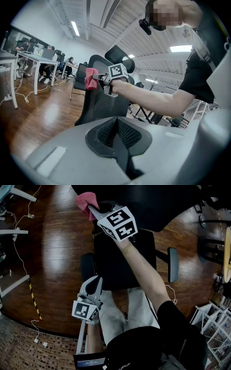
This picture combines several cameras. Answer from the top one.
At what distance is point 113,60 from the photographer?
0.446m

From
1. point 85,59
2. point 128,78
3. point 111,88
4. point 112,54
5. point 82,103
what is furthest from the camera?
point 85,59

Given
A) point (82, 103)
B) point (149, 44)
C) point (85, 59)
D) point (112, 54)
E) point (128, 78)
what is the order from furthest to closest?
point (85, 59)
point (149, 44)
point (82, 103)
point (128, 78)
point (112, 54)

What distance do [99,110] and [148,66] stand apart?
168.15 inches

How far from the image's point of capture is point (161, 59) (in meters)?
1.773

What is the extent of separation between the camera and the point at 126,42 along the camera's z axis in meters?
2.174

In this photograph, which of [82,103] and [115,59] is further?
[82,103]

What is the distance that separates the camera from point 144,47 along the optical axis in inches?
76.78

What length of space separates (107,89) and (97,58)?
0.243 m

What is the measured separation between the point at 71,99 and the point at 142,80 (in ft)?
16.469

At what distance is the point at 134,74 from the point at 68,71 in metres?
4.762

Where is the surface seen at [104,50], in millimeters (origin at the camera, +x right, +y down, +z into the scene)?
(-832, -2869, 3261)

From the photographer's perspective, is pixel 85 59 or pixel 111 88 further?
pixel 85 59

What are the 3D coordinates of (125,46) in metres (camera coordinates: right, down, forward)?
(0.464, -2.525, 2.517)

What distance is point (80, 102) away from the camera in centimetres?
120.6

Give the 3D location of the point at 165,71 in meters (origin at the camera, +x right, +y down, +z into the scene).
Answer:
(3.050, -1.236, 2.666)

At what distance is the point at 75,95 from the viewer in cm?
137.9

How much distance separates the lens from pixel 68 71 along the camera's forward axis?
78.99 inches

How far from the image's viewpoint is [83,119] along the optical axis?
29.6cm

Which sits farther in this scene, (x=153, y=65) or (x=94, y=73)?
(x=153, y=65)

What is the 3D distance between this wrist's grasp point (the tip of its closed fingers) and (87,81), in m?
0.271

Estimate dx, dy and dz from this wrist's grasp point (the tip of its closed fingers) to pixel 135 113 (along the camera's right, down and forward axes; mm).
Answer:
(831, 964, 2204)

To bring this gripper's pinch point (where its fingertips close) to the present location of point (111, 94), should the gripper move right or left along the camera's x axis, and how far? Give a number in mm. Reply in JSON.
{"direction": "left", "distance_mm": 32}

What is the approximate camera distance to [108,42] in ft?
8.918

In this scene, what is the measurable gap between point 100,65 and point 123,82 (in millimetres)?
241

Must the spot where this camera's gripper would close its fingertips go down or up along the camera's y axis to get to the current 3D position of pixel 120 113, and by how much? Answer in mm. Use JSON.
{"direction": "down", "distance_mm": 169}

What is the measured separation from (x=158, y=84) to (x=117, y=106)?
5.248m
